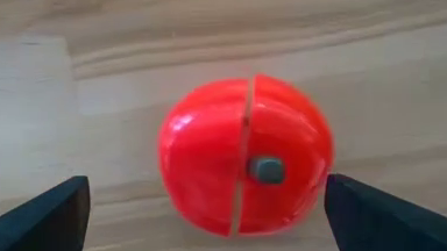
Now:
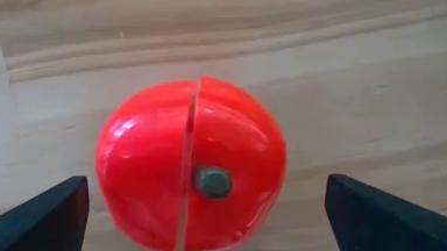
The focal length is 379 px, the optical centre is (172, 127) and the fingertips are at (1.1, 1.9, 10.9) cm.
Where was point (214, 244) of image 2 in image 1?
[267, 227]
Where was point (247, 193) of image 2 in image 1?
[298, 180]
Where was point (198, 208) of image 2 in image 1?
[252, 193]
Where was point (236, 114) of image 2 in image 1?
[287, 109]
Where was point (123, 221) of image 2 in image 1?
[183, 205]
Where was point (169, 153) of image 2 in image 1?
[224, 144]
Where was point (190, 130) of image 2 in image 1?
[245, 124]
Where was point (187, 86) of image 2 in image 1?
[242, 84]
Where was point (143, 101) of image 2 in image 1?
[201, 97]
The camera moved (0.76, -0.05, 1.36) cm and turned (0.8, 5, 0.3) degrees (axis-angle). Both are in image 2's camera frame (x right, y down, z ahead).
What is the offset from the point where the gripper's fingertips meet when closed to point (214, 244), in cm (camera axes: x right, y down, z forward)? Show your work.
Same point in image 1: (267, 227)
Lens distortion: small
Corrected for the turn = (267, 227) rotated by (-0.8, -5, -0.3) degrees = (233, 230)
Disparity in x = 233 − 214 = 19 px
Pixels from centre = 233 − 172 = 61 px
Depth = (focal length × move right − pixels from centre × move ahead) ÷ disparity = (379 × 0.76 − 61 × 1.36) ÷ 19 = (288.04 − 82.96) ÷ 19 = 205.08 ÷ 19 = 10.8 cm
Right of the camera = (x − centre x) × depth ÷ focal length = (214 − 172) × 10.8 ÷ 379 = 1.2 cm
Down from the camera = (y − centre y) × depth ÷ focal length = (244 − 127) × 10.8 ÷ 379 = 3.3 cm
Offset = (right, down, depth) − fingertips = (1.2, 3.3, 10.8) − (1.1, 1.9, 10.9) = (0.1, 1.4, -0.1) cm
Is that point where the fingertips would close? maybe
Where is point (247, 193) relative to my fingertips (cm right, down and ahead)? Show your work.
Same point in image 1: (298, 180)
Lens distortion: small
Corrected for the turn = (298, 180) rotated by (-0.8, -5, -0.3) degrees = (263, 183)
Disparity in x = 263 − 247 = 16 px
Pixels from centre = 263 − 172 = 91 px
Depth = (focal length × move right − pixels from centre × move ahead) ÷ disparity = (379 × 0.76 − 91 × 1.36) ÷ 16 = (288.04 − 123.76) ÷ 16 = 164.28 ÷ 16 = 10.3 cm
Right of the camera = (x − centre x) × depth ÷ focal length = (247 − 172) × 10.3 ÷ 379 = 2.0 cm
Down from the camera = (y − centre y) × depth ÷ focal length = (193 − 127) × 10.3 ÷ 379 = 1.8 cm
Offset = (right, down, depth) − fingertips = (2.0, 1.8, 10.3) − (1.1, 1.9, 10.9) = (0.9, -0.1, -0.6) cm
Is that point where the fingertips would close? yes
